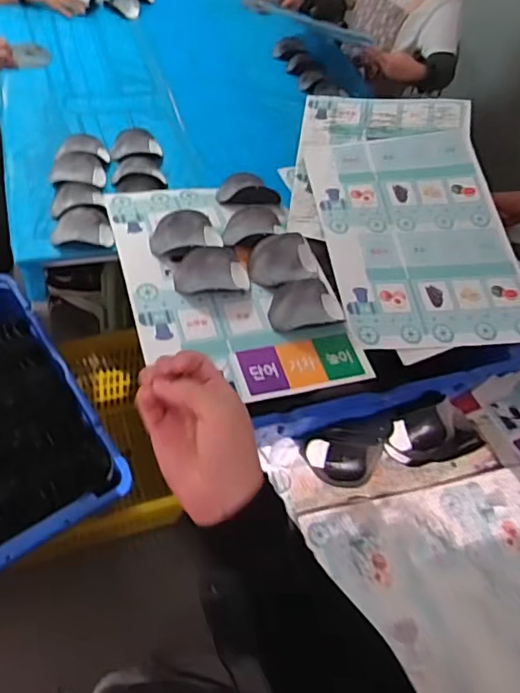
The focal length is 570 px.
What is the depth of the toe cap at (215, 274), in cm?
107.0
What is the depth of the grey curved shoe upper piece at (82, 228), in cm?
132.6
